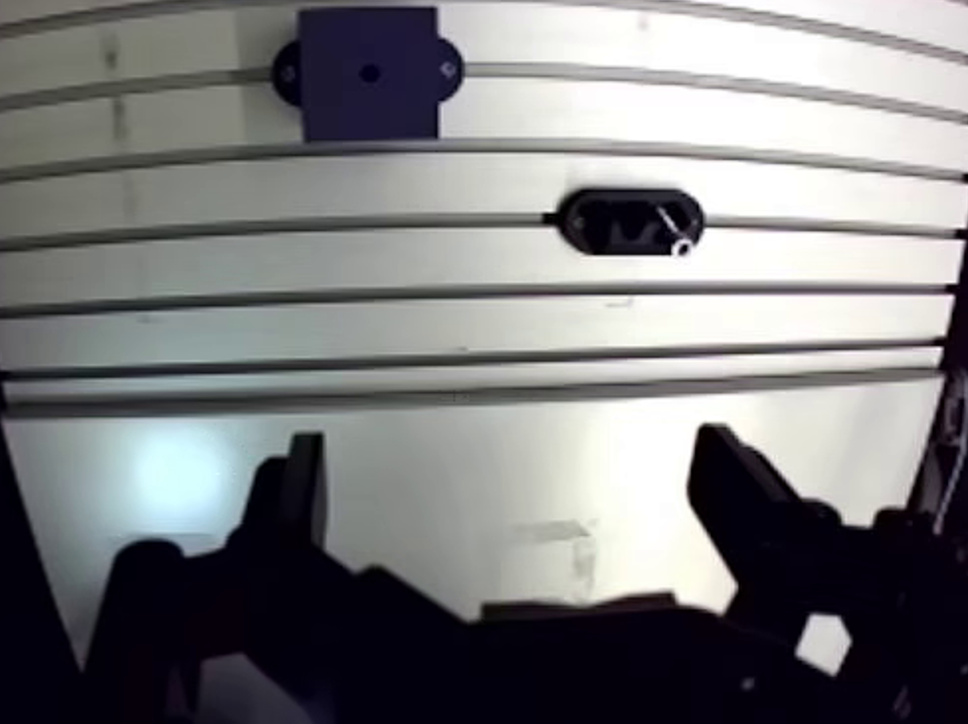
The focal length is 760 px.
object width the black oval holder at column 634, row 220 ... 1.8 inches
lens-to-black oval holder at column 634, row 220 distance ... 18.9 inches
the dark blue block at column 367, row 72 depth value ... 15.3 inches
